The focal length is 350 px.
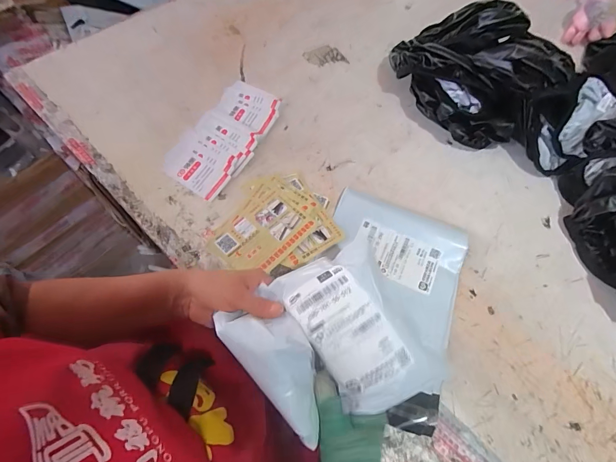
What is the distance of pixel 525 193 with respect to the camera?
1.910 ft

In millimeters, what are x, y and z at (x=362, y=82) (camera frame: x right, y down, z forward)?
(105, -285, 660)

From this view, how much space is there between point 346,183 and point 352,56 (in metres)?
0.293

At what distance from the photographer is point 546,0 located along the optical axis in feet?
2.645

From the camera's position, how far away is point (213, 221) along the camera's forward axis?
20.69 inches

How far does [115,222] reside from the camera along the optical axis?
1.033 m

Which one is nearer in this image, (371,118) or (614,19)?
(371,118)

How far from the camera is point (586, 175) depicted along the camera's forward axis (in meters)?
0.545

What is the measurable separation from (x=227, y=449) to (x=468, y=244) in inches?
17.38

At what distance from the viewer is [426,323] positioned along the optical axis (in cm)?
47.6

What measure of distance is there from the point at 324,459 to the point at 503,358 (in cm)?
28.7

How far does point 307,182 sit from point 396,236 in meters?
0.166

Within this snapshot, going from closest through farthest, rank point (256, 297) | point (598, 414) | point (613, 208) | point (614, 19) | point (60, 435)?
1. point (60, 435)
2. point (256, 297)
3. point (598, 414)
4. point (613, 208)
5. point (614, 19)

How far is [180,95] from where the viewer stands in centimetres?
59.8

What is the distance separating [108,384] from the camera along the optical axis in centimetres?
31.2

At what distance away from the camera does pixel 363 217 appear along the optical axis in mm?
541

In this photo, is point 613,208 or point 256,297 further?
point 613,208

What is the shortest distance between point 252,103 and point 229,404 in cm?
49.1

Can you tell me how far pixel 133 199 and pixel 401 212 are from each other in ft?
1.379

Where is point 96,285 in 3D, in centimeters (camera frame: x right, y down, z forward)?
(-23.8, 6.2, 38.8)

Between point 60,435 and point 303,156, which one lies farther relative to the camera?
point 303,156

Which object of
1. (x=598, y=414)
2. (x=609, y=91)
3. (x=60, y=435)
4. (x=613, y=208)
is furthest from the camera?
(x=609, y=91)

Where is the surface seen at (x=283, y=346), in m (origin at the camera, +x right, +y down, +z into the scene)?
(-0.024, 0.115, 0.343)
